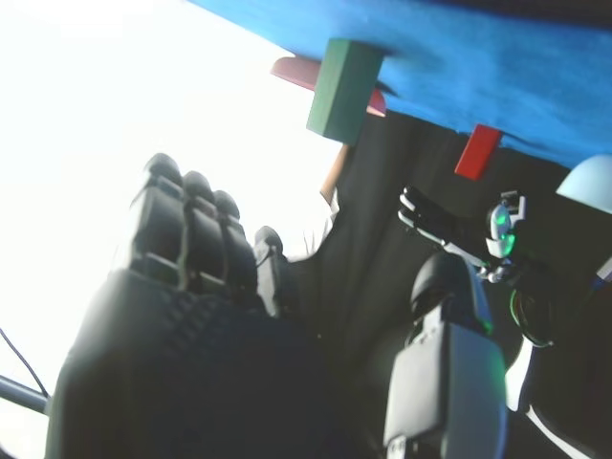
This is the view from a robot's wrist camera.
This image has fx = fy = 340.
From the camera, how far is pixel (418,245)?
It's 38.2 in away.
